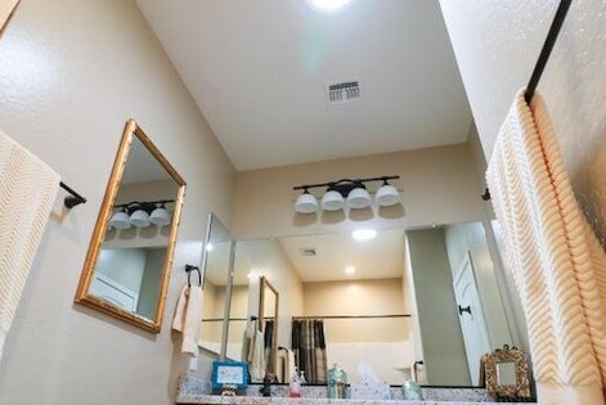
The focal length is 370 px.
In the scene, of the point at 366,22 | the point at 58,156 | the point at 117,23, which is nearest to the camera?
the point at 58,156

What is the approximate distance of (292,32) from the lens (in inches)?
84.4

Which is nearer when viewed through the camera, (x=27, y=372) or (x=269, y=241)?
(x=27, y=372)

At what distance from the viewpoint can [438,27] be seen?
7.10 ft

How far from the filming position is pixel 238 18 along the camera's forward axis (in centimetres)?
205

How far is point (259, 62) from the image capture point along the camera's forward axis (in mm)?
2307

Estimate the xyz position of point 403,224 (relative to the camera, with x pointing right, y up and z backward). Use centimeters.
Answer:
(72, -16, -279)

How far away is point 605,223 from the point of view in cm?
71

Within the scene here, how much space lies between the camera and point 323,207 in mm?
2892

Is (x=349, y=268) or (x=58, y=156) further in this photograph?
(x=349, y=268)

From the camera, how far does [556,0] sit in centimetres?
80

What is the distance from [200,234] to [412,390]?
1593mm

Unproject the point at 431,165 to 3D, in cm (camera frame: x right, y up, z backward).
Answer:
(97, 28, -296)

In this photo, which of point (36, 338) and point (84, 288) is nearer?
point (36, 338)

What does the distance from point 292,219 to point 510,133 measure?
220 cm

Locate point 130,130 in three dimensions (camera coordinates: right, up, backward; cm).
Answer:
(-83, 34, -173)

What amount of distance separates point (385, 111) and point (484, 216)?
0.99 meters

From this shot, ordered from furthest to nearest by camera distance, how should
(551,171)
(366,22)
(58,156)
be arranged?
(366,22), (58,156), (551,171)

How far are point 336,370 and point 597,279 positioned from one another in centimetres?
193

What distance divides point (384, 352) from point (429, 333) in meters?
0.31

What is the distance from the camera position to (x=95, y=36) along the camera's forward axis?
1.58m

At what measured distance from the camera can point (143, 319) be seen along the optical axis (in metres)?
1.67

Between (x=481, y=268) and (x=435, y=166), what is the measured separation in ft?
2.75
